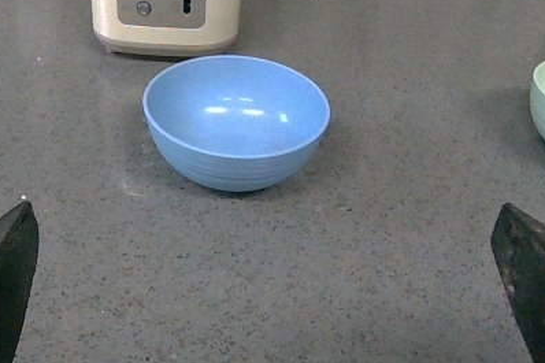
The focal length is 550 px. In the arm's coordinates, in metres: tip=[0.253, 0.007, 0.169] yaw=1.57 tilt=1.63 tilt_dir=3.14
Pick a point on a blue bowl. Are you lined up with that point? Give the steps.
Blue bowl: at (234, 121)
Going straight down, the gripper lands: below the picture
Gap right in the picture ≈ 0.018 m
Gap up in the picture ≈ 0.326 m
Picture right, in the arm's axes = (cos(yaw), sin(yaw)) = (cos(1.57), sin(1.57)) = (0.001, 1.000)
Picture up, in the arm's axes = (-sin(yaw), cos(yaw)) = (-1.000, 0.001)
Move = gap right * picture right + gap up * picture up = 0.018 * (0.001, 1.000) + 0.326 * (-1.000, 0.001) = (-0.326, 0.018) m
Goal = tip + move = (0.253, 0.007) + (-0.326, 0.018) = (-0.073, 0.025) m
Length of the move = sqrt((-0.326)^2 + 0.018^2) = 0.326 m
Lined up (within 0.02 m)? 0.326 >= 0.02, so no
